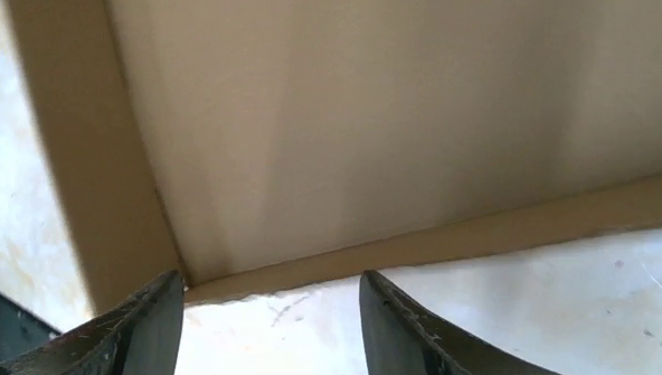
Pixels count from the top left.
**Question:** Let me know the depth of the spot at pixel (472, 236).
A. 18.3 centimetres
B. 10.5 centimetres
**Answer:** A. 18.3 centimetres

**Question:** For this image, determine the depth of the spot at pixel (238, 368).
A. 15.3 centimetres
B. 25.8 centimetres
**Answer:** B. 25.8 centimetres

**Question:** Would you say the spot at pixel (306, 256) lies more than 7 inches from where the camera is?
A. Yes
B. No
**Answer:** A. Yes

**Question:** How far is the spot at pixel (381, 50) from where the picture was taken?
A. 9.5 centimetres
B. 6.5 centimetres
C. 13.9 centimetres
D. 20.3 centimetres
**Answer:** D. 20.3 centimetres

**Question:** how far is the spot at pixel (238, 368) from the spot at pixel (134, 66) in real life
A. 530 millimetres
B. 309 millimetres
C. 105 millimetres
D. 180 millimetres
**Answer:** D. 180 millimetres

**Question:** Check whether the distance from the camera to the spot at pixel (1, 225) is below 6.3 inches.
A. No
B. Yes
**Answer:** A. No

